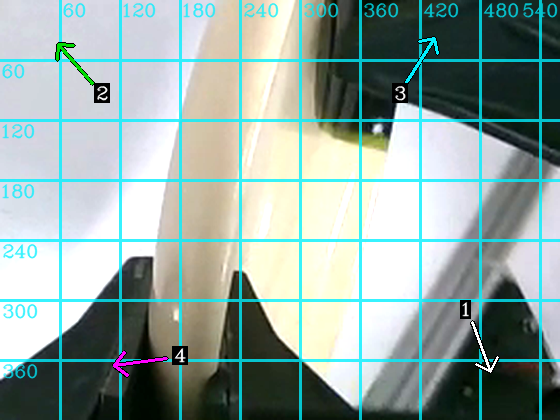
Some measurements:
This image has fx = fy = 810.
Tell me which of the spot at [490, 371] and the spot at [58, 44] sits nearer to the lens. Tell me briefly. Pretty sure it's the spot at [58, 44].
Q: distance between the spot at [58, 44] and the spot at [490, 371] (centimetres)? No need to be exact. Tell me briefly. ~39 centimetres
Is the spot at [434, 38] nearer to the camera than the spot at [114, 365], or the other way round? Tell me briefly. The spot at [114, 365] is nearer.
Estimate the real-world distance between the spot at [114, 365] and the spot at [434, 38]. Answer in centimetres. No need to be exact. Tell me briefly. Straight line: 11 centimetres.
